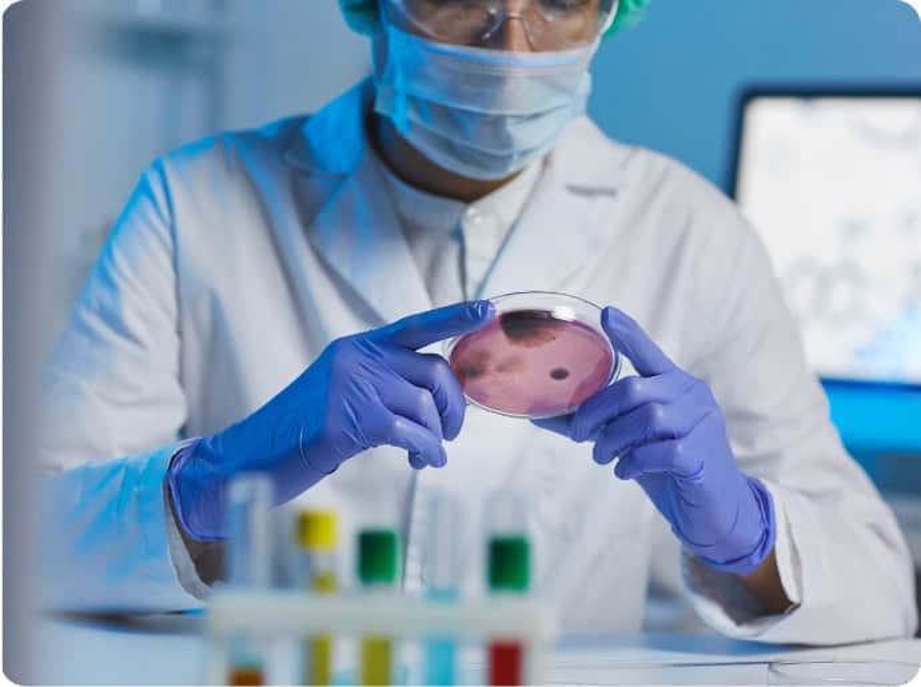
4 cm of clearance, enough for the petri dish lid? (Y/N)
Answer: N
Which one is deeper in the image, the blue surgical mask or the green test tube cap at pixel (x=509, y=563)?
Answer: the blue surgical mask
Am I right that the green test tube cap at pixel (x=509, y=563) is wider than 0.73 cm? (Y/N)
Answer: Y
